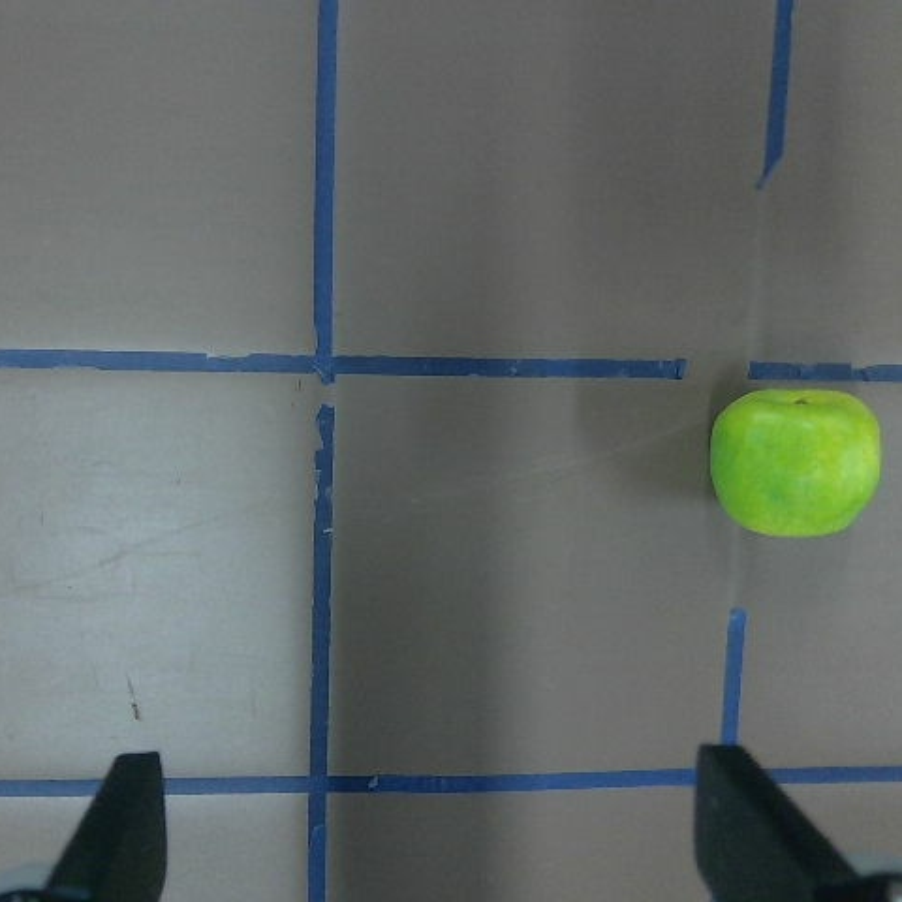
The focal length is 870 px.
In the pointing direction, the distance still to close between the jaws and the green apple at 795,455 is 26.3 centimeters.
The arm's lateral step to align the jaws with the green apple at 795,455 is 19.6 centimeters to the right.
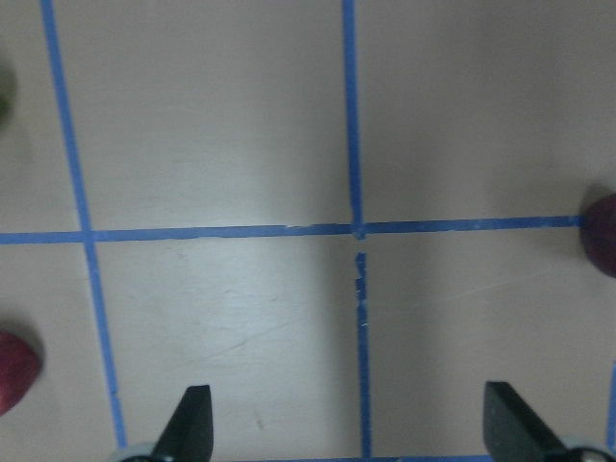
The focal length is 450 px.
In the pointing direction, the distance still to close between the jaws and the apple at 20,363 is 22.4 centimeters.
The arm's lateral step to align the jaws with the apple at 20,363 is 27.1 centimeters to the left.
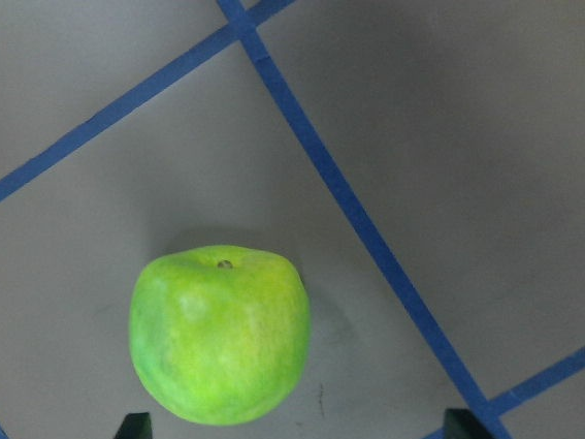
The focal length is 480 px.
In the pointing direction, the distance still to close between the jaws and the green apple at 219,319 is 2.9 centimeters.
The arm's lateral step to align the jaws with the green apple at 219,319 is 2.8 centimeters to the left.
